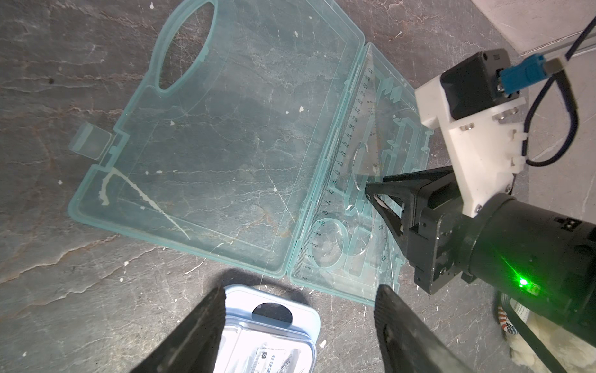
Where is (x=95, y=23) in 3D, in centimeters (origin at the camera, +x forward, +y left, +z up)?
(14.1, 13.3, 10.0)

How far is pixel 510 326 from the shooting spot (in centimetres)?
37.8

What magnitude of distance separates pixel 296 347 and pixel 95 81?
0.233 m

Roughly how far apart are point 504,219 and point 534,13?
0.565 m

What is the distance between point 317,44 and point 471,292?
43.1 cm

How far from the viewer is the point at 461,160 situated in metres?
0.137

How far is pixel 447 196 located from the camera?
150 millimetres

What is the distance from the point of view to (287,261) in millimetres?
203

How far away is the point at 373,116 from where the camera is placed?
260 mm

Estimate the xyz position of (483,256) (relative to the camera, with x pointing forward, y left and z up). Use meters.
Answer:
(0.141, -0.122, -0.043)

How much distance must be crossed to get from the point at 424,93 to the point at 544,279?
0.400 ft

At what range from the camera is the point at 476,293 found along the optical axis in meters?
0.371

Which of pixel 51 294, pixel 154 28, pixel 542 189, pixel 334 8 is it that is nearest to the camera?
pixel 51 294

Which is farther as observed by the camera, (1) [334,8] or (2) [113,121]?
(1) [334,8]

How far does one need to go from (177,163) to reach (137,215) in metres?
0.042

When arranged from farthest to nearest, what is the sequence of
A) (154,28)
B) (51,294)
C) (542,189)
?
(542,189), (154,28), (51,294)

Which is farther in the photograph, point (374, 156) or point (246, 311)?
point (374, 156)

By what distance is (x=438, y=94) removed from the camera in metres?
0.141

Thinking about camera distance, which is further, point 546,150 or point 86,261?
point 546,150

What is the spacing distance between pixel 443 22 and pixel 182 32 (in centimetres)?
39.9

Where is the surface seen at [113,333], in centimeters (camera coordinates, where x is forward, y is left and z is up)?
(14.4, 11.9, -8.9)

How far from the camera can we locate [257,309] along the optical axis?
17.7 cm

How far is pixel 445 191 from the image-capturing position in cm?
15.6
